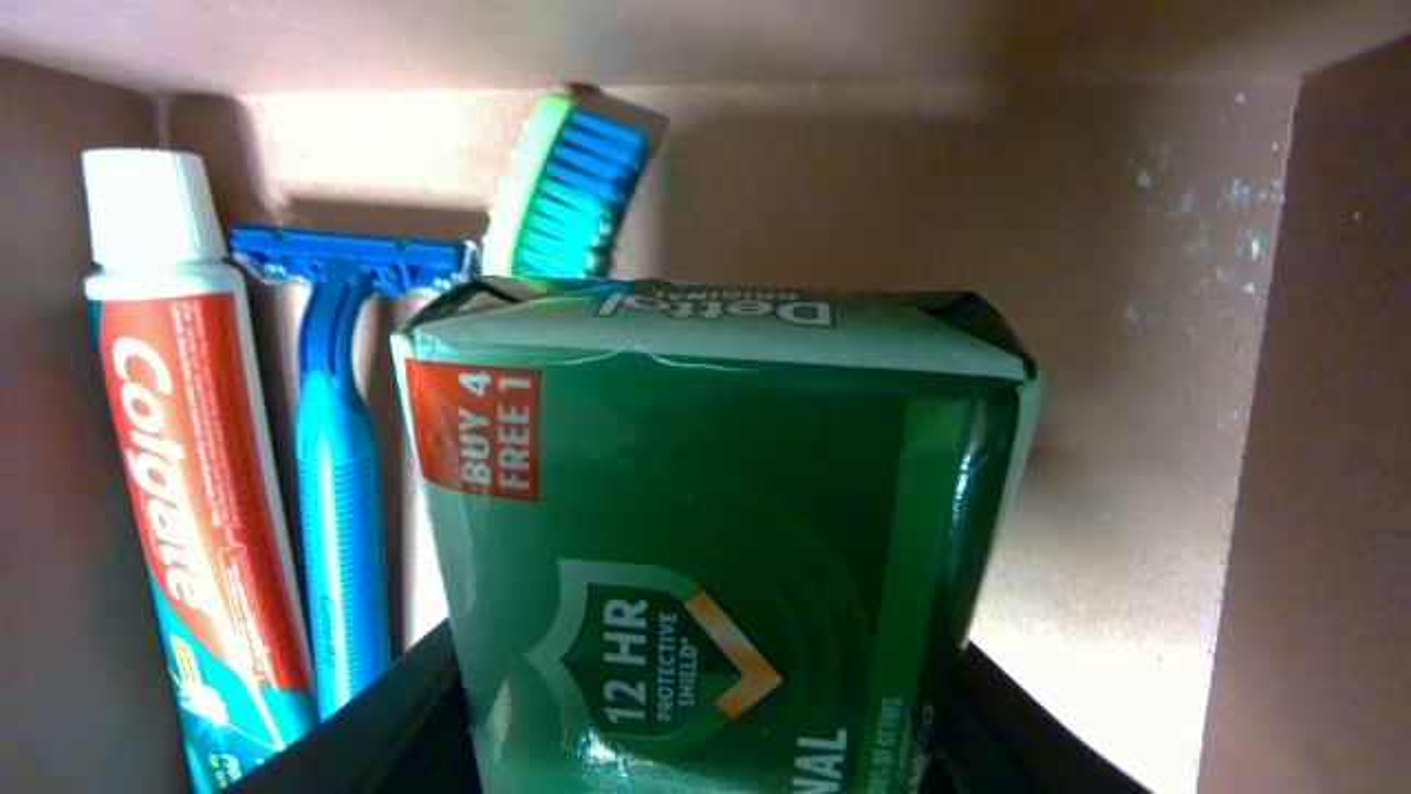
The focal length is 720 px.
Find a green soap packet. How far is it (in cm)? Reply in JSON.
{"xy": [706, 530], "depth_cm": 5.9}
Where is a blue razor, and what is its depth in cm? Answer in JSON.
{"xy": [334, 486], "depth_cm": 11.9}
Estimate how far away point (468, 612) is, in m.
0.065
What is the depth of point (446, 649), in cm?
7.5
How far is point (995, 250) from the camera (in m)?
0.111
